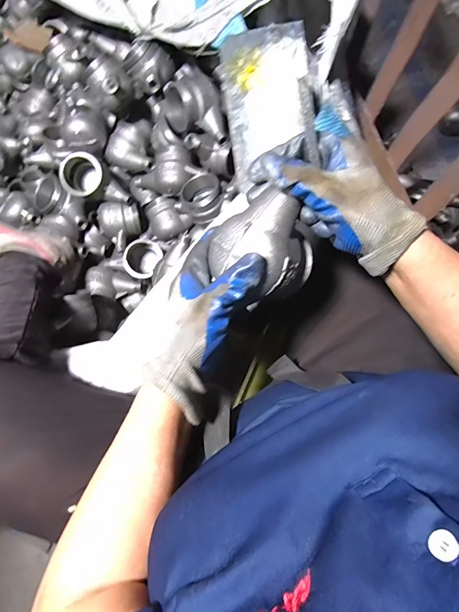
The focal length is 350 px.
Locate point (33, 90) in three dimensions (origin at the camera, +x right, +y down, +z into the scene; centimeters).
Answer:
(-50.2, -55.1, 89.1)

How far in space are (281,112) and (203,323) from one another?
1.242 feet

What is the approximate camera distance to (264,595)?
158 millimetres

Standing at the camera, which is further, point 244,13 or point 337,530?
point 244,13

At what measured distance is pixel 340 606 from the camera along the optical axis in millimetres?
133

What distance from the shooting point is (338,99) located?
51.5 cm

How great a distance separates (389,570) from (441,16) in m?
1.486

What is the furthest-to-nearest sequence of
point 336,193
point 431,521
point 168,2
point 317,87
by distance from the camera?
point 168,2 > point 317,87 > point 336,193 > point 431,521

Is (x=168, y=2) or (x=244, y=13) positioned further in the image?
(x=168, y=2)

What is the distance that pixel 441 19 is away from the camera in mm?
1075

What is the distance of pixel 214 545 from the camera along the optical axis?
0.186 meters

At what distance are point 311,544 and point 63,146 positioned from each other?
0.811 meters

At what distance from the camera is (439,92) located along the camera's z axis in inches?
18.78

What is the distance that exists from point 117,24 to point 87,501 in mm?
774

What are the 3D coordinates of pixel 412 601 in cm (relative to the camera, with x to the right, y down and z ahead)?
(7.1, 11.5, 13.6)

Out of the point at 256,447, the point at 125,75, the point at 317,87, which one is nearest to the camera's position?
the point at 256,447

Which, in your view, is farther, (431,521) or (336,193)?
(336,193)

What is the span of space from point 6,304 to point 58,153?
0.461 m

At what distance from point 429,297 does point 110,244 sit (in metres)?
0.647

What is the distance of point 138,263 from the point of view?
2.543ft

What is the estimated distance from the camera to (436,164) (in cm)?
99.4

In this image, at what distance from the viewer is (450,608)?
0.129 metres

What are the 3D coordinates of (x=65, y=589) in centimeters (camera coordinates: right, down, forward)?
(-11.3, 19.5, 24.0)
